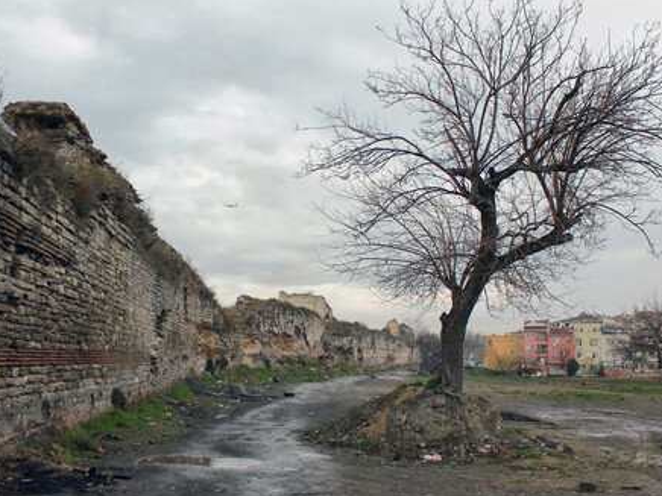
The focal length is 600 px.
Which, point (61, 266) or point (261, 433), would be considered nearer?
point (61, 266)

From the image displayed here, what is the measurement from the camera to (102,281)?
444 inches

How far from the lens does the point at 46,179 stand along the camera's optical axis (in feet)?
27.8

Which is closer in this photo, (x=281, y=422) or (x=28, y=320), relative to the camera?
(x=28, y=320)

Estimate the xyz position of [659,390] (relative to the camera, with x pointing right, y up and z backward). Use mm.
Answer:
(15524, -6758, -29309)

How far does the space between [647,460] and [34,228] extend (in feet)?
31.4

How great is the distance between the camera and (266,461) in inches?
339

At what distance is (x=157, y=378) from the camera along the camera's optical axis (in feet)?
52.3

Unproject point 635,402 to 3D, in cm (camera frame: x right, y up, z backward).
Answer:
(1069, -545, -2176)

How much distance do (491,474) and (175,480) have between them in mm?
4166

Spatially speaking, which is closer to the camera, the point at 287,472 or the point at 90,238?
the point at 287,472

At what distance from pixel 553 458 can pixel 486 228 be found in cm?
407

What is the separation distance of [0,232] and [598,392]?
1082 inches

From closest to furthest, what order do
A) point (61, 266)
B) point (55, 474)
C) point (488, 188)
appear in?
point (55, 474) < point (61, 266) < point (488, 188)

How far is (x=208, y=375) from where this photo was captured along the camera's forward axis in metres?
24.0

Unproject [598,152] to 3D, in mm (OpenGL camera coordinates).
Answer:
(4462, 1596, -10293)

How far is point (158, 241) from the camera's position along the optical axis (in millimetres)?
17956

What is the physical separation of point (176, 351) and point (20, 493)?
1317 cm

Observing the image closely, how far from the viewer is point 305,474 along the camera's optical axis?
776 centimetres

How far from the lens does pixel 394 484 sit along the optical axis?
7.31 metres

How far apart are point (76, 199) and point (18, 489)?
507 cm

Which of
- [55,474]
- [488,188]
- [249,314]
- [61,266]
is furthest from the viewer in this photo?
[249,314]

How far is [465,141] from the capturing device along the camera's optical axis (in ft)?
37.2
